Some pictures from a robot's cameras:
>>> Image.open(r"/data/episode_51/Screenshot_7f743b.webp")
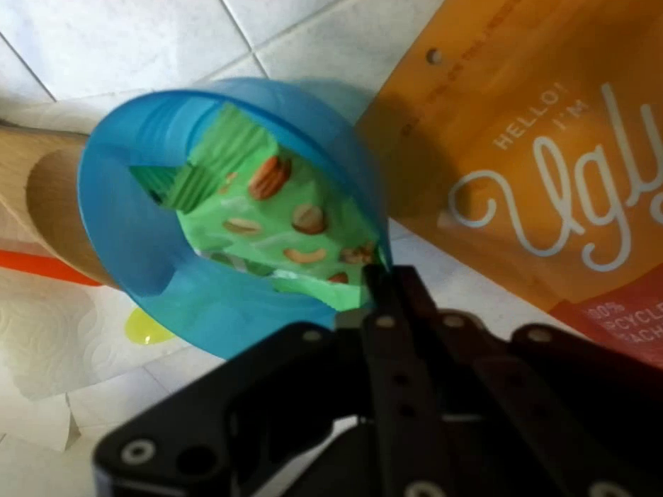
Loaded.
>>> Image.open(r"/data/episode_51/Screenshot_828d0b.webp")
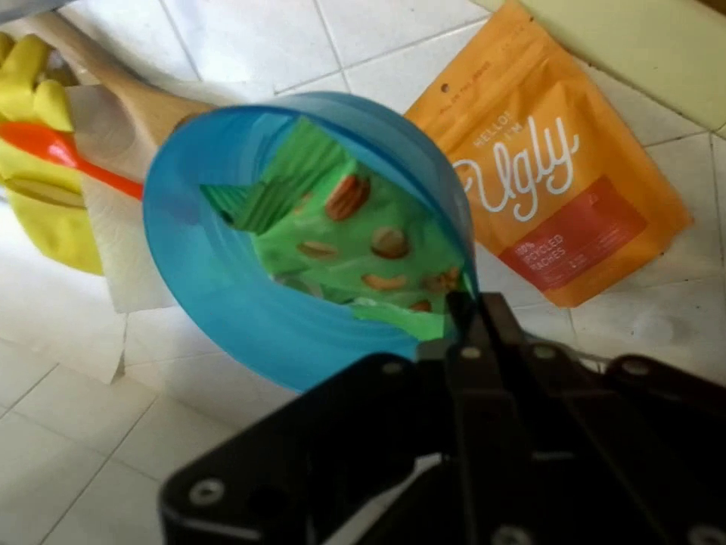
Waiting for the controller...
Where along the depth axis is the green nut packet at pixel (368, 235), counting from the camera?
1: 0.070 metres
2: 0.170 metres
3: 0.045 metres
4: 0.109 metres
2: 0.170 metres
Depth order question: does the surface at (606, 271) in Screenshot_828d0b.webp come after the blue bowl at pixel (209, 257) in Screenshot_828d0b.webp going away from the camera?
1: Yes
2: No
1: Yes
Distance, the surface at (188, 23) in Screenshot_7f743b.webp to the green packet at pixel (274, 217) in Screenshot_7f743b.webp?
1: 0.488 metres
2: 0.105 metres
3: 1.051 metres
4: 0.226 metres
2: 0.105 metres
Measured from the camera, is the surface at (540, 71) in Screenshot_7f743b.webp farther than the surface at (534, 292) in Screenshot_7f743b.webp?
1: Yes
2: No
2: No
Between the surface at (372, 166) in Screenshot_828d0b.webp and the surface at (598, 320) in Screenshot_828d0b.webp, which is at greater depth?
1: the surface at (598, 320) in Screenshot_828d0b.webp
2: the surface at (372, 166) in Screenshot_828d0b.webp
1: the surface at (598, 320) in Screenshot_828d0b.webp
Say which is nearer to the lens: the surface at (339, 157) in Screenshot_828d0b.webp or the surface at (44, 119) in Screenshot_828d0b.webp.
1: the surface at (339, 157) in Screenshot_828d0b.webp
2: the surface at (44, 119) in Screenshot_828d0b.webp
1: the surface at (339, 157) in Screenshot_828d0b.webp
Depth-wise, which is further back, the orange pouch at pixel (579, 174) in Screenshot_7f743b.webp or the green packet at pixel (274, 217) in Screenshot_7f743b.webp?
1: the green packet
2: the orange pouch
2: the orange pouch
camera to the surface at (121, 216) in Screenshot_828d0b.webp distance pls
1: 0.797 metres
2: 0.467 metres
2: 0.467 metres
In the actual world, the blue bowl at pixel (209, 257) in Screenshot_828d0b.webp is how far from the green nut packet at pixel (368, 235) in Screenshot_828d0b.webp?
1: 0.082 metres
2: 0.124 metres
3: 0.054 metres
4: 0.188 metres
1: 0.082 metres
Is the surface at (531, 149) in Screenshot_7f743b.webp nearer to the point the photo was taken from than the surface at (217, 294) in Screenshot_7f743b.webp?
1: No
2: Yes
2: Yes
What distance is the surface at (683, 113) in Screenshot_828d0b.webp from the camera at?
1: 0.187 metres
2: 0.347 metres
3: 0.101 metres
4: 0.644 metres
2: 0.347 metres
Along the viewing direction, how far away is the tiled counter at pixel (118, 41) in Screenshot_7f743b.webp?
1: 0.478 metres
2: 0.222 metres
2: 0.222 metres
